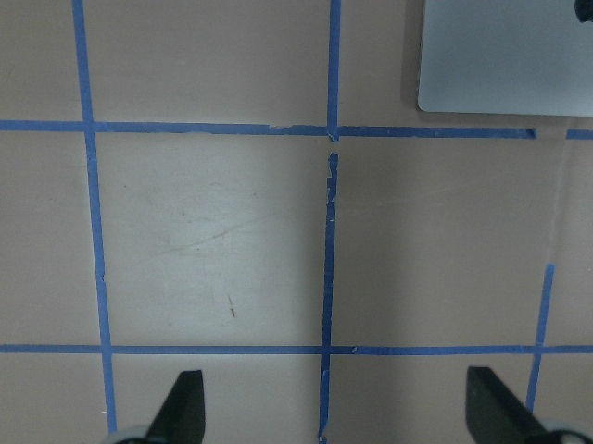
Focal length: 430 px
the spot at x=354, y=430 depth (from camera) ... 506 millimeters
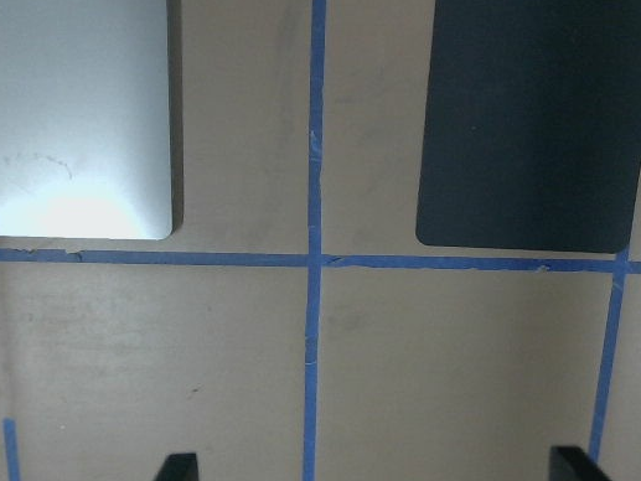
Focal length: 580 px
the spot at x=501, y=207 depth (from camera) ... 434 millimeters
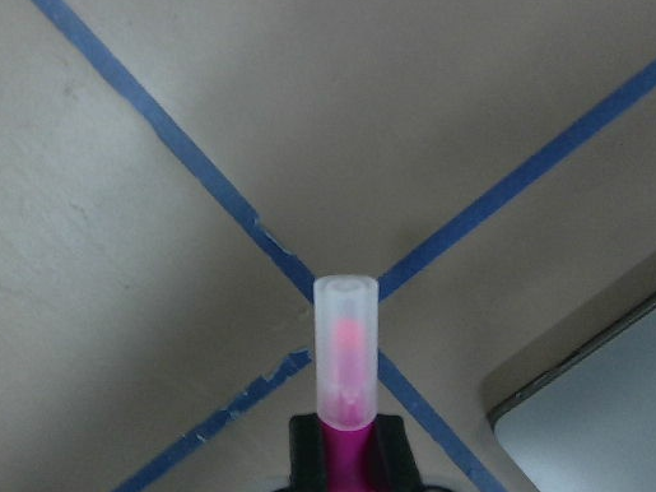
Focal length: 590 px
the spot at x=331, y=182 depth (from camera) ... 264 millimeters
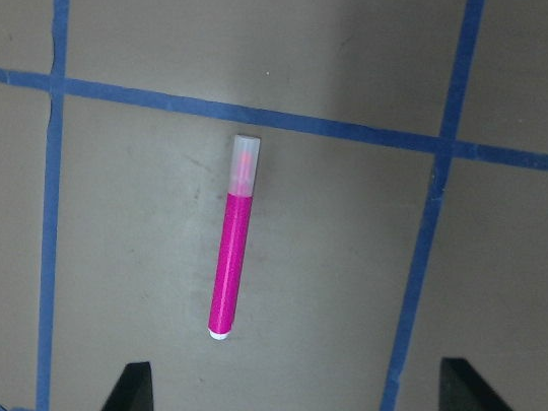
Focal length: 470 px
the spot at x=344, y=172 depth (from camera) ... 284 millimeters
